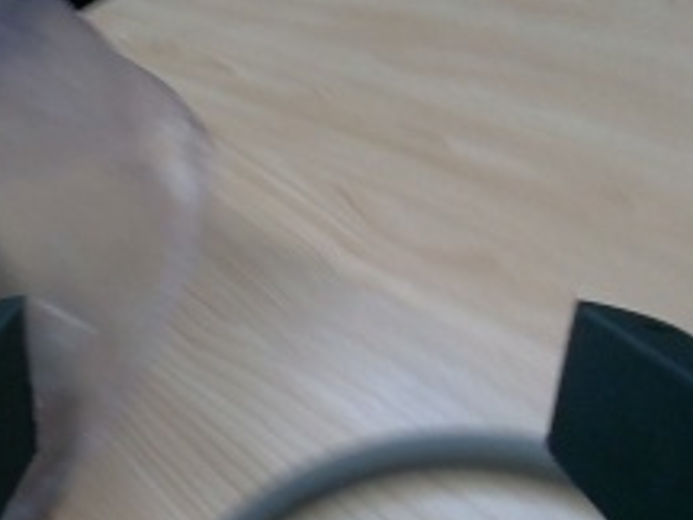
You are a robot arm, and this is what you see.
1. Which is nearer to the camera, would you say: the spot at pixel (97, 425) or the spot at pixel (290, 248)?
the spot at pixel (97, 425)
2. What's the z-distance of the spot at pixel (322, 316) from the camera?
31.2 cm
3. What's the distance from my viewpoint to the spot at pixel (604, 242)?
31.8 cm
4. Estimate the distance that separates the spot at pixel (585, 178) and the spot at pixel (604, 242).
4.4 cm
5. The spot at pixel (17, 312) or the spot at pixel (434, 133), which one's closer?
the spot at pixel (17, 312)
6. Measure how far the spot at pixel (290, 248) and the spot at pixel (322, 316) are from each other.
4.9 cm
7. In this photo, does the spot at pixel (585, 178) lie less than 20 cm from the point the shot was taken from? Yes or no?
no
